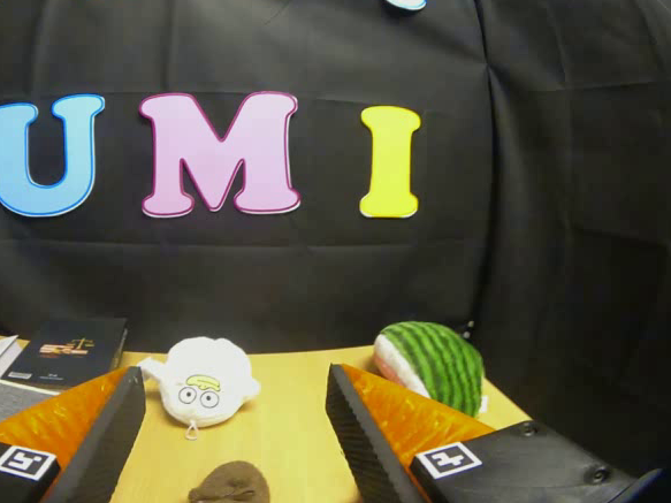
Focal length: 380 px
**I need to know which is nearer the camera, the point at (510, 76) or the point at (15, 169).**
the point at (15, 169)

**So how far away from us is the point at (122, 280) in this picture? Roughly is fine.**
0.77 m

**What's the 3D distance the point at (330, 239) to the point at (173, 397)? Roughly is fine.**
0.57 m

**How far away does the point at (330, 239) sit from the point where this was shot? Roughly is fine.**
0.92 m

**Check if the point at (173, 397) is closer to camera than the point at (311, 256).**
yes

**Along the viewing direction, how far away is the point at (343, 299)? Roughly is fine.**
0.97 m

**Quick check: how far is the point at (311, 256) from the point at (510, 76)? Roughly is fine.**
0.89 m

